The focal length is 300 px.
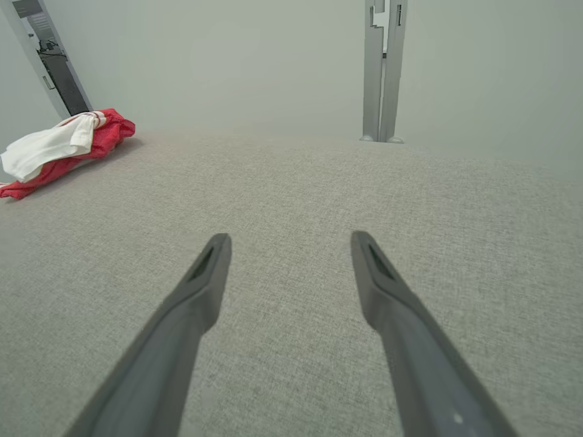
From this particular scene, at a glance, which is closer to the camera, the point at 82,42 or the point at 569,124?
the point at 569,124

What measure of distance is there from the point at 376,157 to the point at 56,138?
42.7 cm

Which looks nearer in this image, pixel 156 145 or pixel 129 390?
pixel 129 390

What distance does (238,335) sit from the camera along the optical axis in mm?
189

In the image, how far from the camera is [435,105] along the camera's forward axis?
63.3cm

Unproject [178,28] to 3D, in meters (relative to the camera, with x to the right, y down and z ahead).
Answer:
(-0.295, -0.496, 0.757)

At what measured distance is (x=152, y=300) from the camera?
220 millimetres

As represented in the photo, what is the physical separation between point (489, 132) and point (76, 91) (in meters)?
1.223

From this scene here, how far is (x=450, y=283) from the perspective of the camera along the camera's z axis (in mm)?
200

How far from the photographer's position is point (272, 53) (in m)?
0.703

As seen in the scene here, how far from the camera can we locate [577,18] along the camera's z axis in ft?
1.540

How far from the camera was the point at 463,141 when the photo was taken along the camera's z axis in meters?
0.651

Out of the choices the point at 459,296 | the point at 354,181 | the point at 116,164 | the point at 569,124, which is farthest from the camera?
the point at 569,124

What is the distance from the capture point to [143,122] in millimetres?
1007

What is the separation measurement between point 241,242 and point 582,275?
0.239m

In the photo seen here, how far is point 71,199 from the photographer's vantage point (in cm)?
36.1

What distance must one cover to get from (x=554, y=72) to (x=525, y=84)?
1.76 inches

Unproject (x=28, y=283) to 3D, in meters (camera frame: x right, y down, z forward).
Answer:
(-0.238, 0.059, 0.256)

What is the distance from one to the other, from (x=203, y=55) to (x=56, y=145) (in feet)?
1.689

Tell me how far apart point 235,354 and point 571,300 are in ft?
0.676

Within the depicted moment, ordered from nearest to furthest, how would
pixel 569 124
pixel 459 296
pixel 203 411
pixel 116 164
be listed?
pixel 203 411, pixel 459 296, pixel 116 164, pixel 569 124

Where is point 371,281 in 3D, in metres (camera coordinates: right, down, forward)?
(0.022, 0.018, 0.085)

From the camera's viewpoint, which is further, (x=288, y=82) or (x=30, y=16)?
(x=30, y=16)
